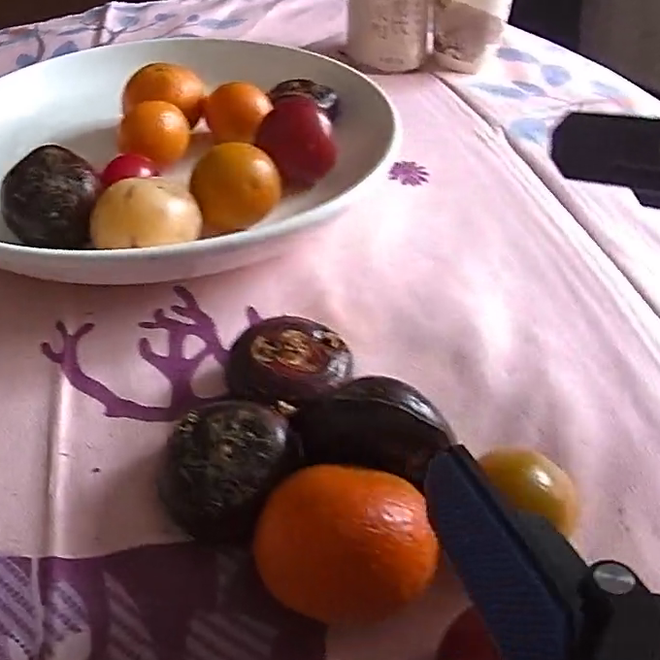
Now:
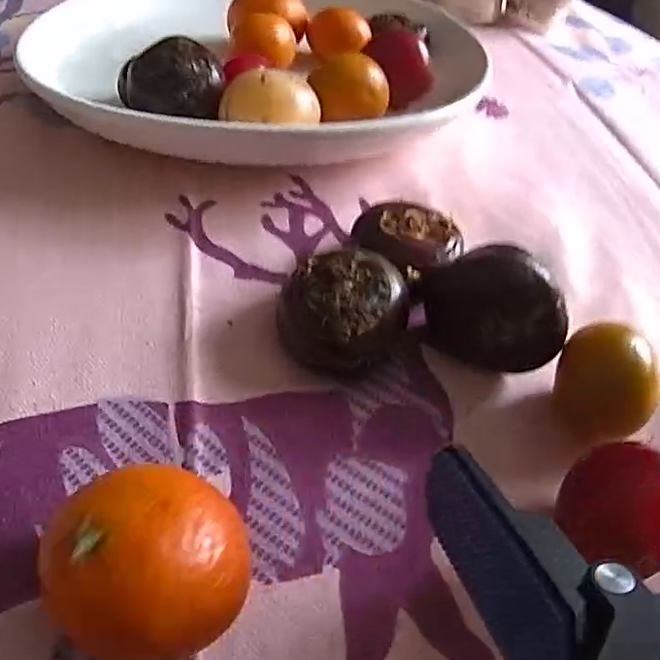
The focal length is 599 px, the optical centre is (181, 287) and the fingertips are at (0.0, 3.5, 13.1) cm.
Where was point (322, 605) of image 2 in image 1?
out of view
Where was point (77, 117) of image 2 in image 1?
out of view
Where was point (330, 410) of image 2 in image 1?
[195, 562]
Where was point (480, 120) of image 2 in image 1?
[395, 190]
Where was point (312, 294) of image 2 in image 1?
[186, 460]
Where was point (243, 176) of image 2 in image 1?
[122, 292]
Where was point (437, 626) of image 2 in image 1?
out of view
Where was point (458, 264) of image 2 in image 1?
[336, 399]
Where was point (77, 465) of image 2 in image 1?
out of view
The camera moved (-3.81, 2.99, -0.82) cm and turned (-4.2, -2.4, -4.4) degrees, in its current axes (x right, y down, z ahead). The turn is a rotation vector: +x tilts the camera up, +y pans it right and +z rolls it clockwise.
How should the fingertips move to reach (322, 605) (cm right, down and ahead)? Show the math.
Match in image 1: out of view, so can't triangulate
Depth ≈ 12.6 cm
Right of the camera ≈ 3.4 cm
Down from the camera ≈ 7.6 cm
Offset = (right, down, depth) − fingertips = (3.4, 7.6, 12.6) − (0.0, 3.5, 13.1) = (3.4, 4.1, -0.5) cm
Between the fingers? no
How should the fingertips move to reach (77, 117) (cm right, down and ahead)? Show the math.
Match in image 1: out of view, so can't triangulate
Depth ≈ 23.9 cm
Right of the camera ≈ -4.3 cm
Down from the camera ≈ -7.0 cm
Offset = (right, down, depth) − fingertips = (-4.3, -7.0, 23.9) − (0.0, 3.5, 13.1) = (-4.3, -10.5, 10.8) cm
Between the fingers? no
